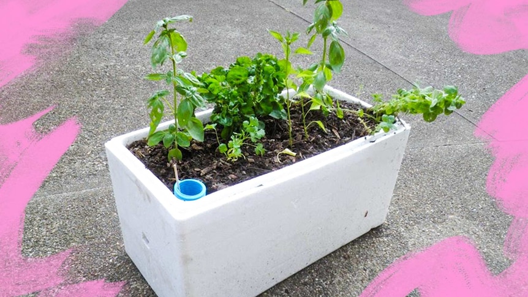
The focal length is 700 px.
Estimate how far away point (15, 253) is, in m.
1.884
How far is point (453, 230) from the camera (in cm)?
205.1
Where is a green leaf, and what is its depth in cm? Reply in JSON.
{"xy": [336, 56], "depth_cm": 174.5}
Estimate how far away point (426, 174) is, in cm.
230.0
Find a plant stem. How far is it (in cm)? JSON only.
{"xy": [288, 95], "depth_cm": 181.9}
